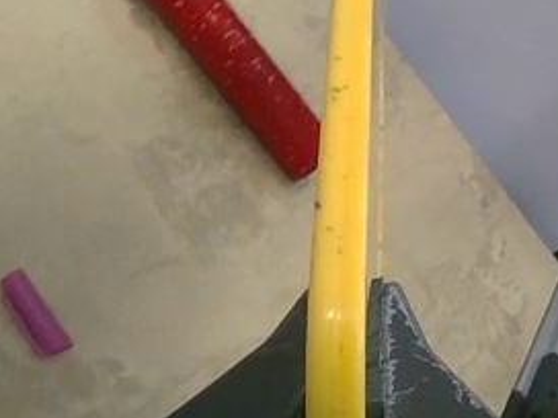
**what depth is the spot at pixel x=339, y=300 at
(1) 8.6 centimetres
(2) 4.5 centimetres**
1

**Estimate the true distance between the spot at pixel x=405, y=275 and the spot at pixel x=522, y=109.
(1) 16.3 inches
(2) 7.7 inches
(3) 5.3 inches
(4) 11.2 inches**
4

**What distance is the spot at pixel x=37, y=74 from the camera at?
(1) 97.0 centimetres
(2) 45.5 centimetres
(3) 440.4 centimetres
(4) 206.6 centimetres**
2

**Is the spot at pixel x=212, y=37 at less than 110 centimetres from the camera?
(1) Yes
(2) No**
1

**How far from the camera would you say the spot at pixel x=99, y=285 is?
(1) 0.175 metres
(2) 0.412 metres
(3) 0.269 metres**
2

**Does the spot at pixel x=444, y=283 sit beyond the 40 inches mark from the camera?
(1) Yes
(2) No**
2

